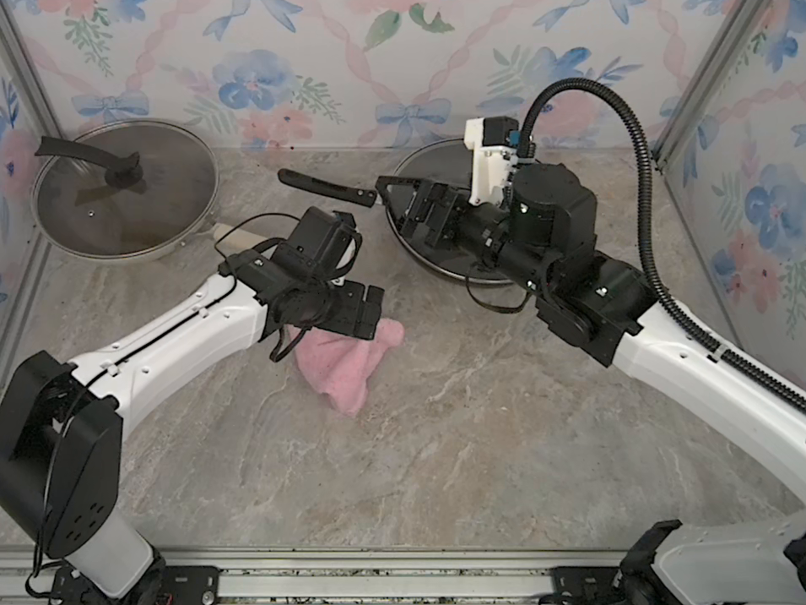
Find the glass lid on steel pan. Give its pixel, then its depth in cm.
(110, 187), 103.7 cm
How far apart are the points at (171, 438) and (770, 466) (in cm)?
70.2
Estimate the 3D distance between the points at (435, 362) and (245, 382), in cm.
29.0
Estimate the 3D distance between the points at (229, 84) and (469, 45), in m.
0.433
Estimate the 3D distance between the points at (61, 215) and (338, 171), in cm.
50.2
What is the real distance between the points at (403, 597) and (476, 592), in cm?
9.1
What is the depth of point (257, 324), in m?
0.584
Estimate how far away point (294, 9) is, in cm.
104.4
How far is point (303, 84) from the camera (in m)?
1.158
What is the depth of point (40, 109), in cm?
115.7
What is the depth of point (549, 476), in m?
0.856
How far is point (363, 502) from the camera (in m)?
0.835
